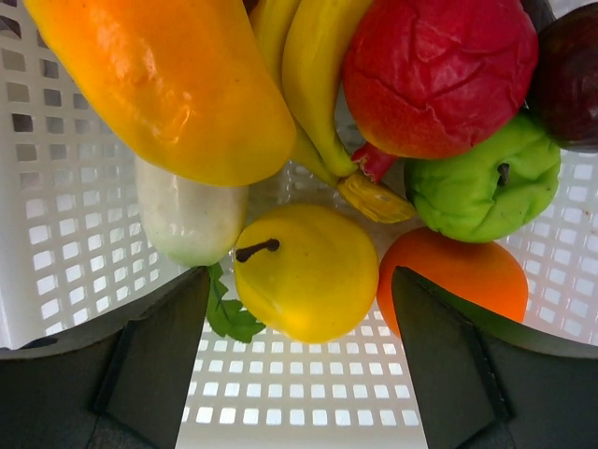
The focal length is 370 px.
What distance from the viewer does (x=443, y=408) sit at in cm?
9.7

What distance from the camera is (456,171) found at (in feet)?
0.511

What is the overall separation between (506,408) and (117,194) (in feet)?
0.589

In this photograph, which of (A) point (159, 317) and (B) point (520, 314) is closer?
(A) point (159, 317)

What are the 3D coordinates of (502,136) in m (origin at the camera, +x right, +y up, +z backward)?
(0.083, 0.038, -0.151)

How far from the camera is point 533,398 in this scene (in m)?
0.059

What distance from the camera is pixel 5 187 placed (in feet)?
0.416

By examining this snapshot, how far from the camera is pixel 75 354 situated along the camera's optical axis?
6.4cm

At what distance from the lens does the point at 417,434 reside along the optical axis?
16.0cm

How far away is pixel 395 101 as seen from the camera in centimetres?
12.0

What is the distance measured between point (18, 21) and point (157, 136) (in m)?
0.067

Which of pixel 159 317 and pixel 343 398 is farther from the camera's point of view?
pixel 343 398

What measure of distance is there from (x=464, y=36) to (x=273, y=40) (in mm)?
75

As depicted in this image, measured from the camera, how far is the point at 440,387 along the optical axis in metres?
0.098

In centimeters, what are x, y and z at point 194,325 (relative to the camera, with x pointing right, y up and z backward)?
(-3.8, -3.4, -13.0)

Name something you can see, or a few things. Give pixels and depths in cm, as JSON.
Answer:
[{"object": "white radish", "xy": [188, 220], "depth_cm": 17.3}, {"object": "green apple", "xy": [486, 182], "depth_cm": 15.3}, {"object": "yellow pear", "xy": [304, 271], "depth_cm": 16.7}]

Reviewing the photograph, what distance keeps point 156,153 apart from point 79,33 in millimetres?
39
